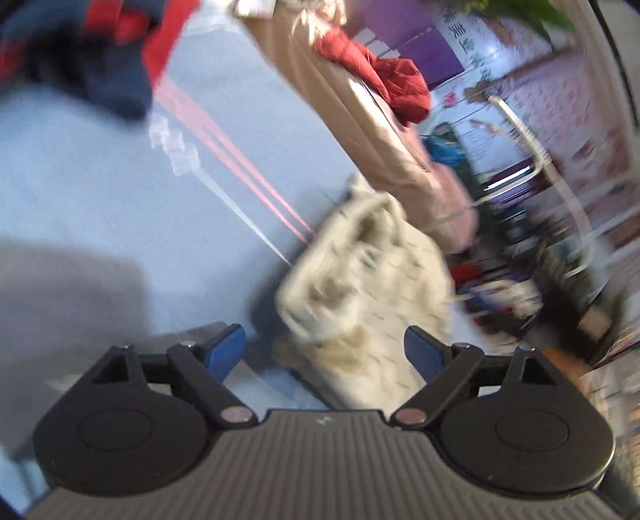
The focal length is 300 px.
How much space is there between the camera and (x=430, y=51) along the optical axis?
1.44 meters

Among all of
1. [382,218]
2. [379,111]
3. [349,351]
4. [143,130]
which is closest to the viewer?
[143,130]

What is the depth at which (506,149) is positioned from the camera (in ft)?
10.51

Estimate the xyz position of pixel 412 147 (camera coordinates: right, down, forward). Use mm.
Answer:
(333, -407, 1010)

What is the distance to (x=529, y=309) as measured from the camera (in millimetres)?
1001

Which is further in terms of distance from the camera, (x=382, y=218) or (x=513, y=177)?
(x=513, y=177)

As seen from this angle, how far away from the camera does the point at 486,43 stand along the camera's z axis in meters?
2.36

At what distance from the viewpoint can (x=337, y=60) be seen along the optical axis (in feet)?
2.65

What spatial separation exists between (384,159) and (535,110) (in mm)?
3437

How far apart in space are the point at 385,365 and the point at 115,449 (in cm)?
21.0

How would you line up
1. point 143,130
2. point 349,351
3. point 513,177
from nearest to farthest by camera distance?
point 143,130 → point 349,351 → point 513,177

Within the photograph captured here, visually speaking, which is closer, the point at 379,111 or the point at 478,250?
the point at 379,111

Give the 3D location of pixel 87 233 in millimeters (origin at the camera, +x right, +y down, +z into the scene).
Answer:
(-104, -11, 102)

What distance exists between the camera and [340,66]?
0.83 metres

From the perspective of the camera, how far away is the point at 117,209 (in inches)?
4.65

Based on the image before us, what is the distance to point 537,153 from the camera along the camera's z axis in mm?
527

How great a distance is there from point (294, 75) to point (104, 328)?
0.97m

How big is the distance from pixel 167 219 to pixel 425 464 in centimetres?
15.3

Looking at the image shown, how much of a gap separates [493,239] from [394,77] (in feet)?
11.36

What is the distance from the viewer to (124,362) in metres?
0.07

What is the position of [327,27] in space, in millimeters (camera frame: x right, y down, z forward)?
(21, -815, 824)

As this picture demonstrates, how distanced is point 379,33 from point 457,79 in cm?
198.6

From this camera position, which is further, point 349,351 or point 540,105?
point 540,105
